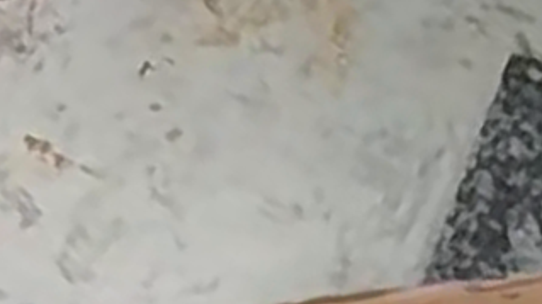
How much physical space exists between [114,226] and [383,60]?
0.532 feet

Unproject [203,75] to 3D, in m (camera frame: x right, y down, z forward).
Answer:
(-0.035, -0.040, 0.694)

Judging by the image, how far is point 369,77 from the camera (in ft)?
2.25

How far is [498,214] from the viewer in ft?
2.08

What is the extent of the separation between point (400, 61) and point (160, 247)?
15.6 centimetres

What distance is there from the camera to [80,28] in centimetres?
70.8

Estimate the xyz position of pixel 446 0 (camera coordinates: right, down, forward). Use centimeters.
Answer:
(9.4, -8.1, 69.7)

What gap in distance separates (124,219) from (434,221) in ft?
0.51

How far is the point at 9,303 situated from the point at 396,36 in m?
0.24

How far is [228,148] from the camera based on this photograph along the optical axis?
2.228ft

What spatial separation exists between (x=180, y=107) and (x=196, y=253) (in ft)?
0.26

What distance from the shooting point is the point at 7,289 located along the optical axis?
0.66 metres

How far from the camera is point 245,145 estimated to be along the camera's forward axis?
0.68m

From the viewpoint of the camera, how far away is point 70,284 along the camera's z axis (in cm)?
65.5

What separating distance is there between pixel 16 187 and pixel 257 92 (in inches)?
5.15

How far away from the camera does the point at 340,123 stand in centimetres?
67.6

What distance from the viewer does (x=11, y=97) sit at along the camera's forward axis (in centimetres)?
69.8

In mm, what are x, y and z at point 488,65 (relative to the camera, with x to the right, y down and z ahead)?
(114, -45, 678)
